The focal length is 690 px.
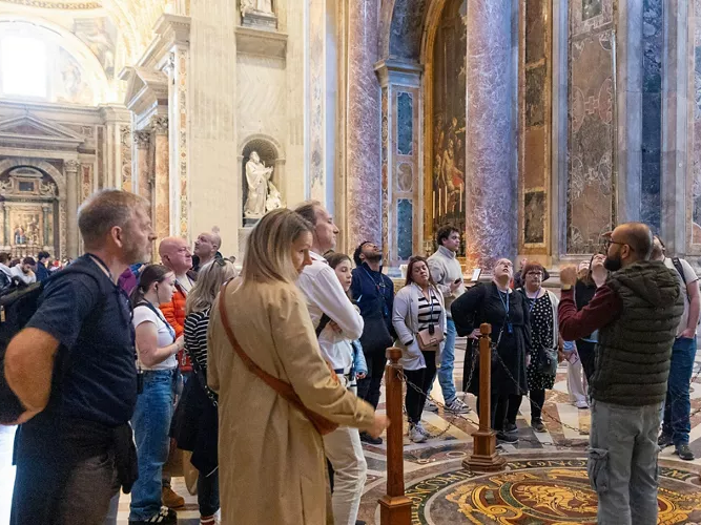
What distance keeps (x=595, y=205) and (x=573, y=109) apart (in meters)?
1.70

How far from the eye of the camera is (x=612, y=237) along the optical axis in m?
3.50

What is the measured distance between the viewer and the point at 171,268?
17.5 ft

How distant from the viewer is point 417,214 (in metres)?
16.3

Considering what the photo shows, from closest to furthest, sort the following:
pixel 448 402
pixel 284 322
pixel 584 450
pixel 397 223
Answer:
pixel 284 322, pixel 584 450, pixel 448 402, pixel 397 223

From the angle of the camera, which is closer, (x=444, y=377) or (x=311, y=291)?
(x=311, y=291)

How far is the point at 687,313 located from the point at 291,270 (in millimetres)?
4145

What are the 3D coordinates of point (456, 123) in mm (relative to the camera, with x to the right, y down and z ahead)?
(2385, -3126, 15449)

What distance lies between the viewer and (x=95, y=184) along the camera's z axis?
32.2 meters

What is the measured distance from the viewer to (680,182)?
998cm

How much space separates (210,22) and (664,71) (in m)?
12.3

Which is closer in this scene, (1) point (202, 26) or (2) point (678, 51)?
(2) point (678, 51)

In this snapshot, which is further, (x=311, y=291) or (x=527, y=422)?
(x=527, y=422)

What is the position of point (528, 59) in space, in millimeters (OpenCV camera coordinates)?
(3148, -3603, 12169)

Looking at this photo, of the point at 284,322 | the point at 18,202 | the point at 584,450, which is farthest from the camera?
the point at 18,202

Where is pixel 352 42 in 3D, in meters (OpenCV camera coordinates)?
(0.05, -4.93, 15.46)

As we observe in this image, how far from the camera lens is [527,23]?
12.2m

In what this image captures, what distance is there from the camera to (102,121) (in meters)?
32.5

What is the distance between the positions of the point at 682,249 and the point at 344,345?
7910 millimetres

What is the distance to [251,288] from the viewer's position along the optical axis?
262cm

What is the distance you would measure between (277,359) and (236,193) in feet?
54.4

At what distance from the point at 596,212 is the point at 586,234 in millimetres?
422

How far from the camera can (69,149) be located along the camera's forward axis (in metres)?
32.2
